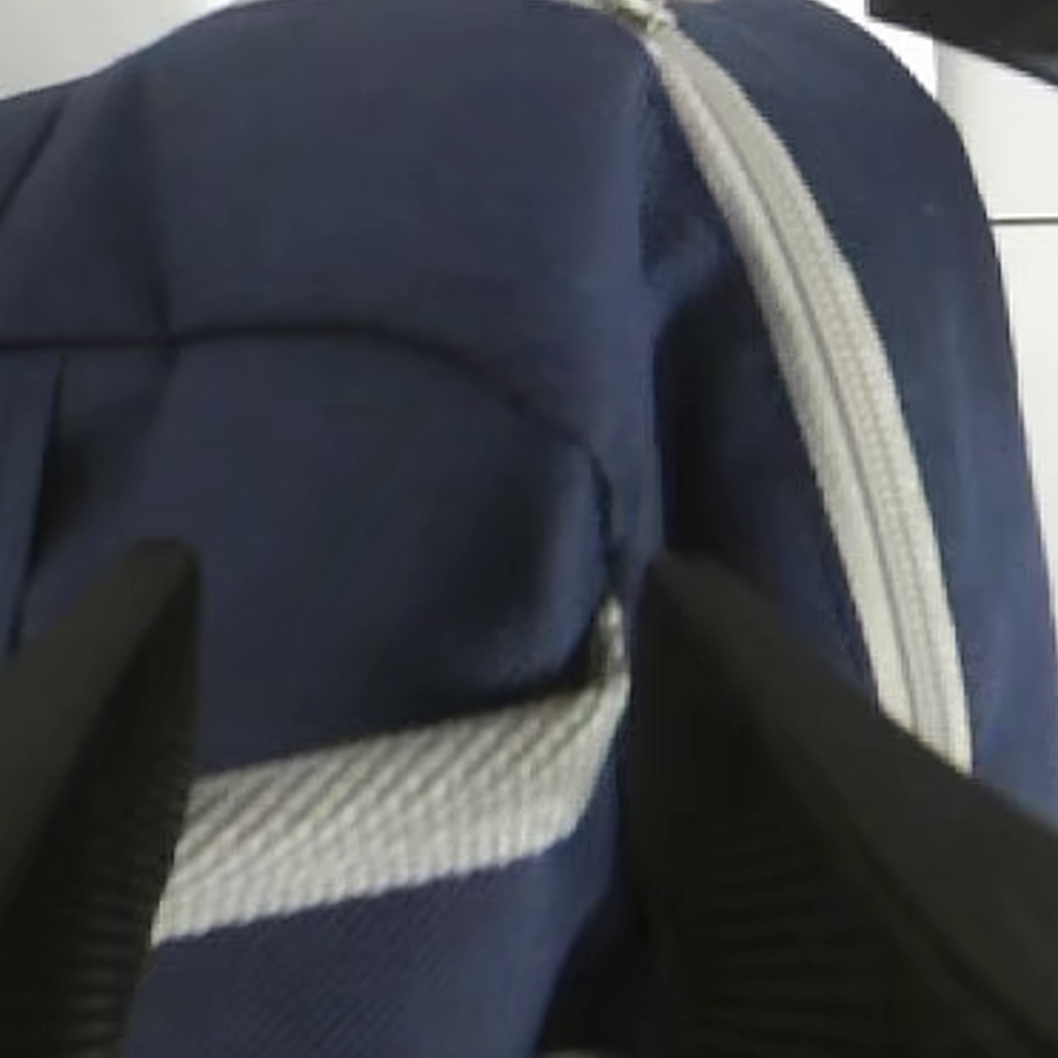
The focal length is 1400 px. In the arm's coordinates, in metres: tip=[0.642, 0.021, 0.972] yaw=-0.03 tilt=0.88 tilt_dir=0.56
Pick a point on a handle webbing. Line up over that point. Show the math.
Handle webbing: pixel (383, 831)
Going straight down, the gripper lands at: (323, 701)
Offset right in the picture ≈ 0.000 m
Offset up in the picture ≈ -0.011 m
Picture right, in the arm's axes = (cos(yaw), sin(yaw)) = (cos(-0.03), sin(-0.03)) = (1.000, -0.030)
Picture up, in the arm's axes = (-sin(yaw), cos(yaw)) = (0.030, 1.000)
Move = offset right × picture right + offset up × picture up = 0.000 × (1.000, -0.030) + (-0.011) × (0.030, 1.000) = (0.000, -0.011) m
Target = tip + move = (0.642, 0.021) + (0.000, -0.011) = (0.642, 0.010) m
Distance to move = √(0.000² + (-0.011)²) = 0.011 m
Lined up to begin with (within 0.02 m)? 0.011 < 0.02, so yes
